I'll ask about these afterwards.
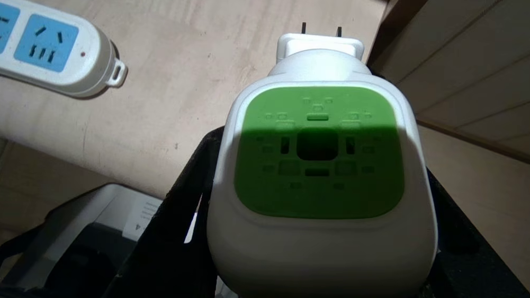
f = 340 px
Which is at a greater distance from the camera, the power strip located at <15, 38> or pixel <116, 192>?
Pixel <116, 192>.
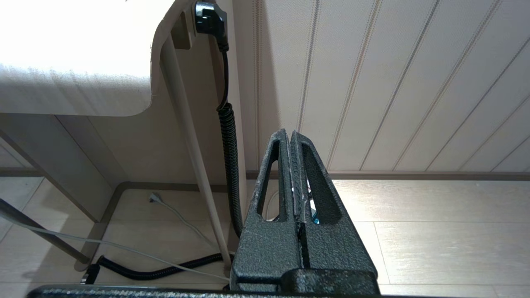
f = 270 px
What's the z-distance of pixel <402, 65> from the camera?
73.6 centimeters.
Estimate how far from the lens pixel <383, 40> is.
67.6 centimeters.
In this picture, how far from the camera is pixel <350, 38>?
67.4 centimeters.
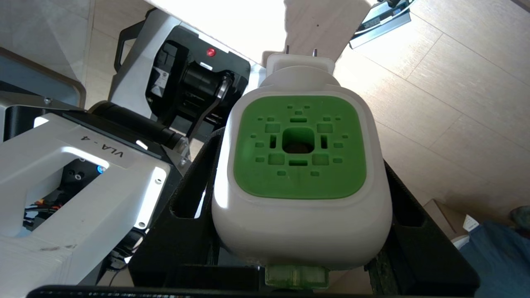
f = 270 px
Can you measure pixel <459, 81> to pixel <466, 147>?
31.8 centimeters.
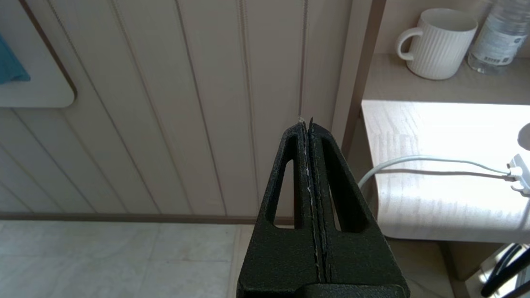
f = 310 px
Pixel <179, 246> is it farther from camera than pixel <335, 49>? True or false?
True.
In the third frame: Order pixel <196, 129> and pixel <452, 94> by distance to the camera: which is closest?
Pixel <196, 129>.
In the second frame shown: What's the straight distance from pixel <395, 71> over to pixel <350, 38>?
18.4 centimeters.
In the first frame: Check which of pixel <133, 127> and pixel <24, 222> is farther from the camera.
Pixel <24, 222>.
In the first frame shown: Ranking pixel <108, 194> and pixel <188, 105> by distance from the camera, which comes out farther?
Pixel <108, 194>.
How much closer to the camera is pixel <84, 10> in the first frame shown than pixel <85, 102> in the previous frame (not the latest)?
94.9 centimeters.
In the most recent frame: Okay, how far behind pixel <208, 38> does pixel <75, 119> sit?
17.2 centimeters.
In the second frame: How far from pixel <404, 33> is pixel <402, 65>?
10.0 centimeters.
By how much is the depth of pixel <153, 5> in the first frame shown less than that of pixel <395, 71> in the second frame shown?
48.2 centimeters.
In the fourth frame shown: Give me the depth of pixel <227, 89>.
70.2 centimeters.
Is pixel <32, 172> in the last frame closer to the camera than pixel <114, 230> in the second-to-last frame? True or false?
False.
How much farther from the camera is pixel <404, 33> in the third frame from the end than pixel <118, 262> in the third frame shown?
19.4 centimeters.
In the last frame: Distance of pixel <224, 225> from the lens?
110.9 centimeters.
